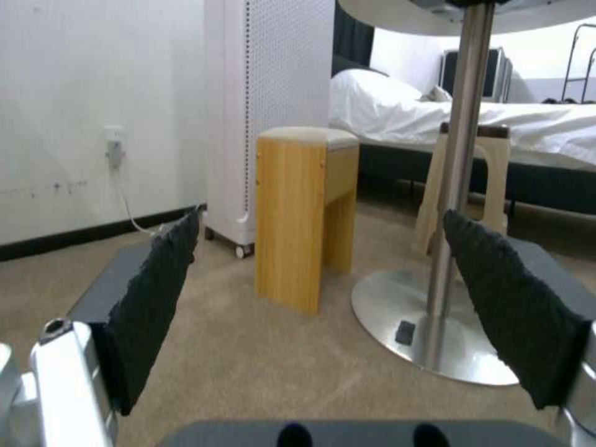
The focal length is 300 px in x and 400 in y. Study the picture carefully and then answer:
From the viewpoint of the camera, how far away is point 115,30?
129.3 cm

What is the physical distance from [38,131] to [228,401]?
113.3 centimetres

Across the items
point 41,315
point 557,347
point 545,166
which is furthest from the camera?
point 545,166

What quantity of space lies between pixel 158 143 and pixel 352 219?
1.014 meters

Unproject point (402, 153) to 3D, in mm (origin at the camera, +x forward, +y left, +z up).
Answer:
(2052, -695, 346)

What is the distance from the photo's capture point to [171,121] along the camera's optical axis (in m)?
1.543

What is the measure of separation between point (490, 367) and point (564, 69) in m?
4.726

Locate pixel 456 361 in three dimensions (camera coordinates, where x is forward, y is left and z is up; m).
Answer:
(0.795, -0.414, -0.280)

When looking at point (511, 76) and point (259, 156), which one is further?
point (511, 76)

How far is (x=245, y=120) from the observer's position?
116.9cm

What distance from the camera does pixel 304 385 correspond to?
70.6cm

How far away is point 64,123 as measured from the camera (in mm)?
1205

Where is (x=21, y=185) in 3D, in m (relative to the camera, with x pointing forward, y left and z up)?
(1.133, 1.064, 0.100)

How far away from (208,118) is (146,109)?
14.61 inches

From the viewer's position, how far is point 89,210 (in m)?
1.311

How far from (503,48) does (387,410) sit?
204.44 inches

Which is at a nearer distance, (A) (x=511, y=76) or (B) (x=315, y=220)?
(B) (x=315, y=220)

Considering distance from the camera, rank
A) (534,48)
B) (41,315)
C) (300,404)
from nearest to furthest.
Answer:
(300,404), (41,315), (534,48)

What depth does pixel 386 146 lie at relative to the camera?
211.9 cm

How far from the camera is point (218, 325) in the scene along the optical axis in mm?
877

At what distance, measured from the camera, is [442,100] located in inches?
78.96

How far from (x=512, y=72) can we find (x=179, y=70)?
481.7 cm

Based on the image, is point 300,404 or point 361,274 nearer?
point 300,404
